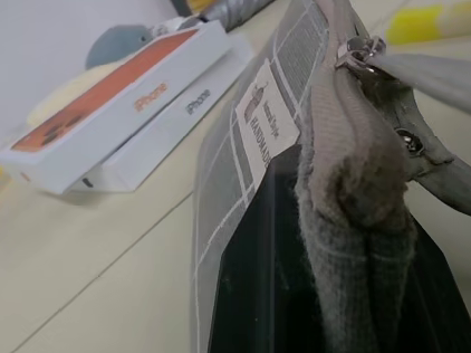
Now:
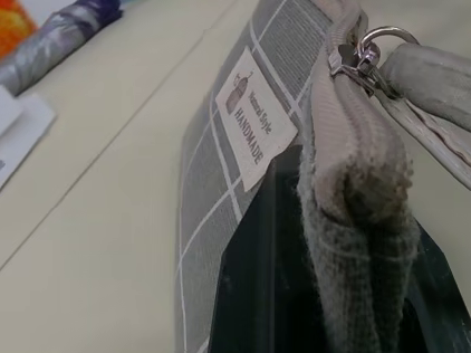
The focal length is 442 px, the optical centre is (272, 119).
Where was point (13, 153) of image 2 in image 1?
[218, 85]
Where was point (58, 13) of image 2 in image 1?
out of view
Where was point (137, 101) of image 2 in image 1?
hidden
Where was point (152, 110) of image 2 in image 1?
hidden
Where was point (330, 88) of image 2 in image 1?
moved
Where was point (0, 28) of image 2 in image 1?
out of view
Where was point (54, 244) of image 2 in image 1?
hidden
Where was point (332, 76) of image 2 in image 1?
moved
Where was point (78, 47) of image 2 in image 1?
out of view
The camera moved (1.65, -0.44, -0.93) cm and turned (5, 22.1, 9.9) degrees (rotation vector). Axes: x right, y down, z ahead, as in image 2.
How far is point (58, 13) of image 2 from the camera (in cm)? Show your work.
In image 1: out of view, so can't triangulate
Depth by eye ≈ 53.7 cm
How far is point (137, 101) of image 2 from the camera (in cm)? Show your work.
In image 1: hidden, so can't triangulate
Depth by eye ≈ 34.5 cm
